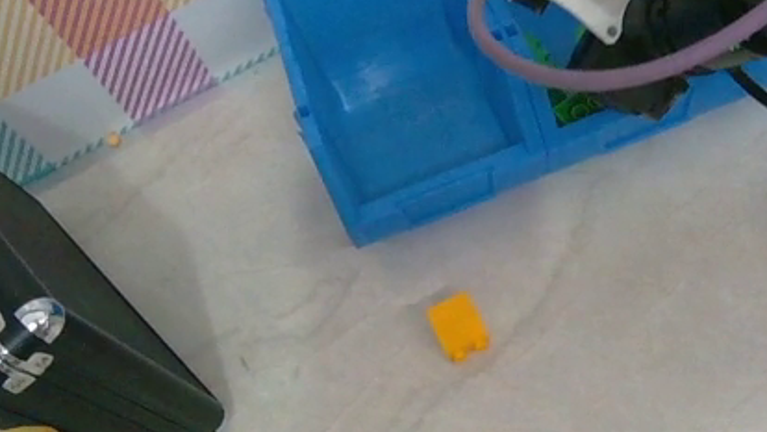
> How far does the camera sit from the small orange studded plastic brick at [456, 321] in cm? Reply in plain English.
Looks like 49.2 cm.
> How far does the camera sit from the black latched case at [23, 336] in cm? Reply in plain English.
Looks like 33.1 cm.
> Please work out how wide the small orange studded plastic brick at [456, 321] is. Measure in cm. Reply in plain English.
Around 3.3 cm across.
